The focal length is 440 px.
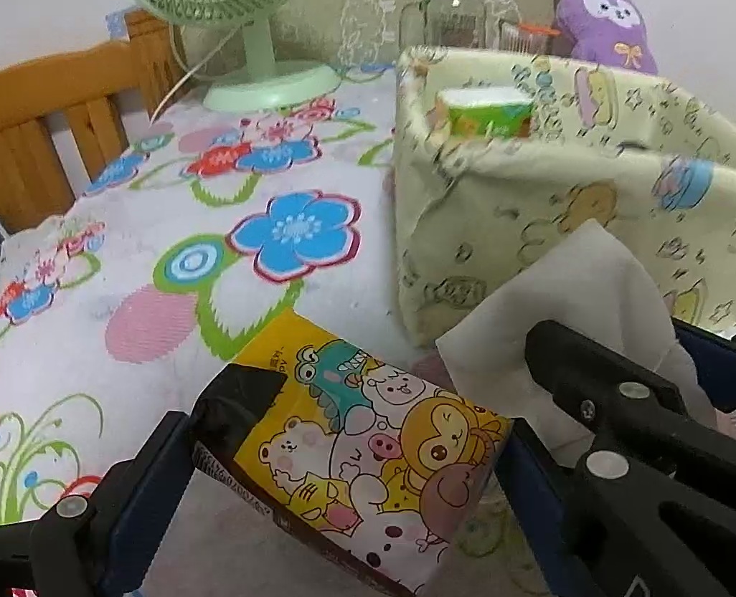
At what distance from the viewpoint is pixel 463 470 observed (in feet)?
0.31

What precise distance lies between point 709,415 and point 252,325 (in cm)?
19.6

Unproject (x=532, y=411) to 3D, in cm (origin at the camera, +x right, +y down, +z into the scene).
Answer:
(5.0, 3.4, 12.3)

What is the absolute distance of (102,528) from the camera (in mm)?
62

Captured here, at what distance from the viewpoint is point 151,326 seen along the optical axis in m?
0.21

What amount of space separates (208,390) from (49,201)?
84.0 cm

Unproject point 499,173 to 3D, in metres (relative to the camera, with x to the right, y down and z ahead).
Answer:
(0.040, -0.038, 0.127)

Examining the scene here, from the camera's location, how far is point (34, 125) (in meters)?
0.57

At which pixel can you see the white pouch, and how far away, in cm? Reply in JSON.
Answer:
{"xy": [567, 300], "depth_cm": 12.0}

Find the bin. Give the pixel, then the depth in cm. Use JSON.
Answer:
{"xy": [589, 199], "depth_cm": 13.3}

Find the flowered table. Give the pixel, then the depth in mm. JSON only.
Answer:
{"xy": [167, 315], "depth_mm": 220}

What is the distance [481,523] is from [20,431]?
8.43 inches

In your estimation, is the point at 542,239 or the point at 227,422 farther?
the point at 542,239

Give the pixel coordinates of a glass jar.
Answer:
[453,7]

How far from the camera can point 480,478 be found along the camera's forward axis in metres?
0.10

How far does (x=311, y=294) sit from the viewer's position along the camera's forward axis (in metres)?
0.23

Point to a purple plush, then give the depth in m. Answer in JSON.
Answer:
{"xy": [604, 13], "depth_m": 0.429}

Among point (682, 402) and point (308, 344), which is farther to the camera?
point (308, 344)

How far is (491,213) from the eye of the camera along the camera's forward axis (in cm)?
13.9

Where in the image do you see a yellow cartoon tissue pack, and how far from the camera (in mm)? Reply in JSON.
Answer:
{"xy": [375, 443], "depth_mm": 97}

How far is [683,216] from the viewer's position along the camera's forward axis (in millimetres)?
136

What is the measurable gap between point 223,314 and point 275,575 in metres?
0.13
